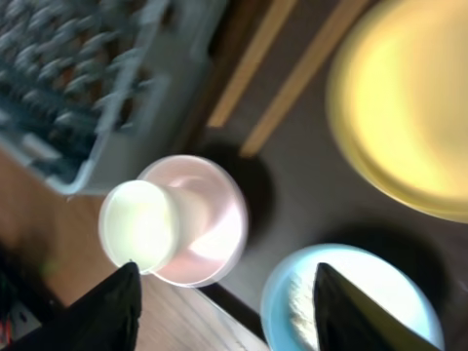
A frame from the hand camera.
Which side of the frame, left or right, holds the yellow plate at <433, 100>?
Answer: right
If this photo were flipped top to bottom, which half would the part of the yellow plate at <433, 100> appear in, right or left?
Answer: right
